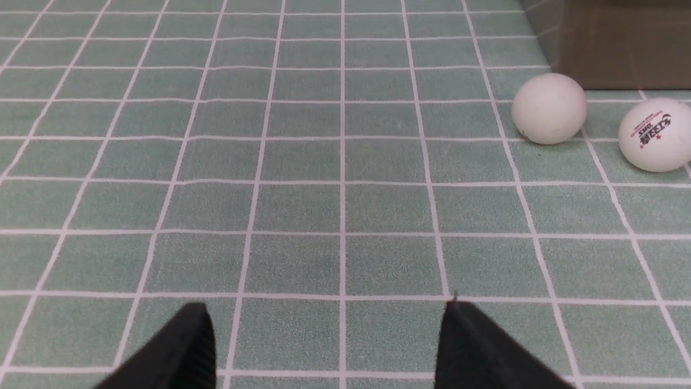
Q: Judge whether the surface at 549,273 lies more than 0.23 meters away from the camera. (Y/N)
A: Y
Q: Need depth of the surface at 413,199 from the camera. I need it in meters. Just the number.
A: 0.34
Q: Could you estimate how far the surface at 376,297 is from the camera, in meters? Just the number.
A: 0.30
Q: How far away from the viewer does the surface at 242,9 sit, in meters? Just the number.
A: 0.49
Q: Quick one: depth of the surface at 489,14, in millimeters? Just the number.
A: 489
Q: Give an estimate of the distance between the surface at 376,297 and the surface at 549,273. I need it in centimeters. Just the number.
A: 9
